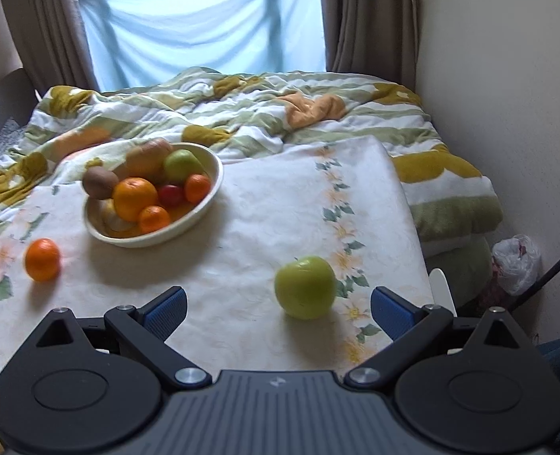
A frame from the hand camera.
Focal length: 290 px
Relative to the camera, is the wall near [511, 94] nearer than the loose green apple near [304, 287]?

Nope.

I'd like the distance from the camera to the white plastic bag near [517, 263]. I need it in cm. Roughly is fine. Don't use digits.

Fifty-three centimetres.

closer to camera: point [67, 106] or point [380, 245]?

Point [380, 245].

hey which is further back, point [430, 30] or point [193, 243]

Point [430, 30].

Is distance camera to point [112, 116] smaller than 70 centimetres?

Nope.

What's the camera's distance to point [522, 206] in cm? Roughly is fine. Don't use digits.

Fifty-eight centimetres.

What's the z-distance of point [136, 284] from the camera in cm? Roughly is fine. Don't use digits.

Twenty-eight centimetres.

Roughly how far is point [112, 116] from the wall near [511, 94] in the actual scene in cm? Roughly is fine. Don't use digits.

One hundred twenty-three centimetres.

